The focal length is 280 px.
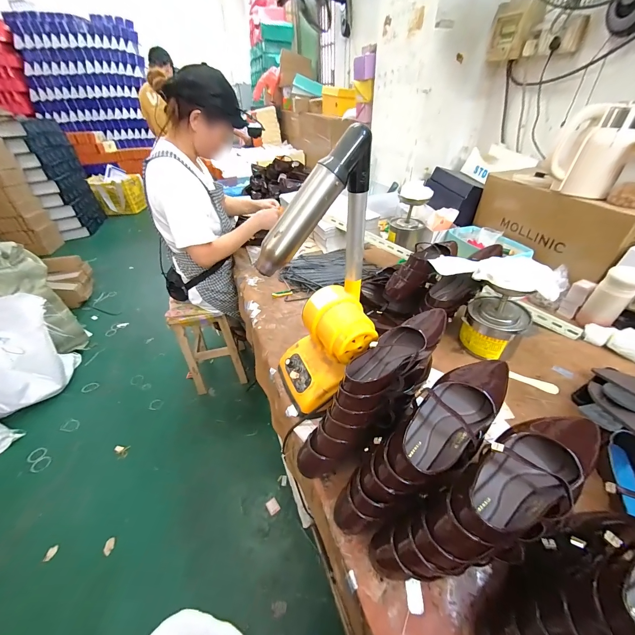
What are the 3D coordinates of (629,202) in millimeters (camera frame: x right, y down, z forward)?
(816, -301, 740)

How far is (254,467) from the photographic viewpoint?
1.195 m

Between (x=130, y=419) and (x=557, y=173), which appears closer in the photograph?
(x=557, y=173)

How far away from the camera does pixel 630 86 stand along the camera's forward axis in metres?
0.842

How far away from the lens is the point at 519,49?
1.042 meters

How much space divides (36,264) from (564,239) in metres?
2.392

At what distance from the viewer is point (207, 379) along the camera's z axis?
1.579 metres

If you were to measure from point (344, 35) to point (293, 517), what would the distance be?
3000mm

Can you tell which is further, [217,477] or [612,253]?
[217,477]

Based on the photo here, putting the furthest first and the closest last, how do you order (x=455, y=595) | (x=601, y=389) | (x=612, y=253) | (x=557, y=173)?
(x=557, y=173)
(x=612, y=253)
(x=601, y=389)
(x=455, y=595)

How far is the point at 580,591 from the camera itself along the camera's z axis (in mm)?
313

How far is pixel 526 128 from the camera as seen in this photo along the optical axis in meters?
1.128

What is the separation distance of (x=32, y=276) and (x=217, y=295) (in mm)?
1217

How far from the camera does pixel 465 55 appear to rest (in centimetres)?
111.5

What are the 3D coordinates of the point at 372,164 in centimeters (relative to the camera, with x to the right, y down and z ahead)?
(29.5, -82.1, 152.3)

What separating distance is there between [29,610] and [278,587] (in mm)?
850

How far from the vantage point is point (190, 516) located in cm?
110.7

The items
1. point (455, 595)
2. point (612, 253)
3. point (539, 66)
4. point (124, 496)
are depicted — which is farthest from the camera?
point (124, 496)

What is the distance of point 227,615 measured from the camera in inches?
34.05

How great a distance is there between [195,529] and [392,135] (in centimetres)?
190.2

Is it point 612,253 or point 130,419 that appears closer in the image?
point 612,253

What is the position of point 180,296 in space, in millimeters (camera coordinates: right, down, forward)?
(-583, -91, 1202)

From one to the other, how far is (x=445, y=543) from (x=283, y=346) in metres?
0.530
